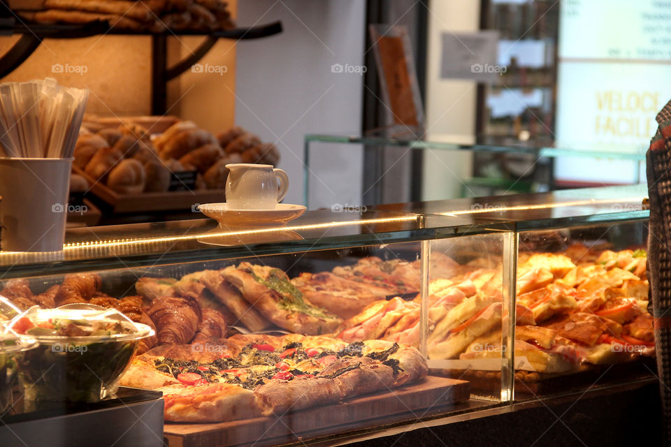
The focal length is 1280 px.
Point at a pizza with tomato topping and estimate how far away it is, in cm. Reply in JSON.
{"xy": [270, 374], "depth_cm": 165.0}
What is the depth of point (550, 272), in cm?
198.3
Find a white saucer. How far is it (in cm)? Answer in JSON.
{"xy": [251, 215], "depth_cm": 171.5}
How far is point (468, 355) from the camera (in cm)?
182.2
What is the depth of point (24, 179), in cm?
148.2
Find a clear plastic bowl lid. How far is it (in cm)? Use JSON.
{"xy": [80, 325], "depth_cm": 148.9}
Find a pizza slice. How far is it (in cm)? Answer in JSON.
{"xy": [280, 299], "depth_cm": 167.8}
